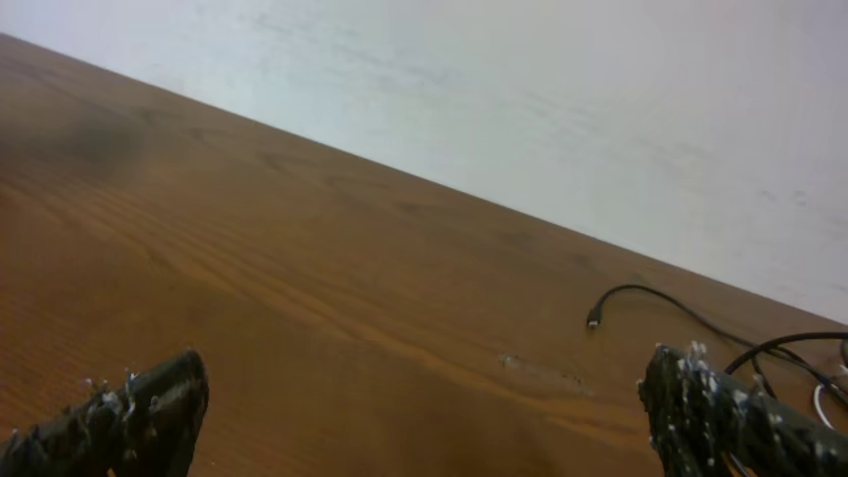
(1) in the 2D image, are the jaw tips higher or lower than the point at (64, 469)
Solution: The jaw tips are higher in the 2D image.
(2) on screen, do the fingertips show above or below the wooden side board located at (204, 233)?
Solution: The fingertips appear below the wooden side board located at (204, 233) in the photo.
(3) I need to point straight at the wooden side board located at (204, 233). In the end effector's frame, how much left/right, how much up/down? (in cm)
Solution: Move 20.5 cm to the left and 9.4 cm down.
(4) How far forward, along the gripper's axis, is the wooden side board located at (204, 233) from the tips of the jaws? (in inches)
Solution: Around 11.6 in to go.
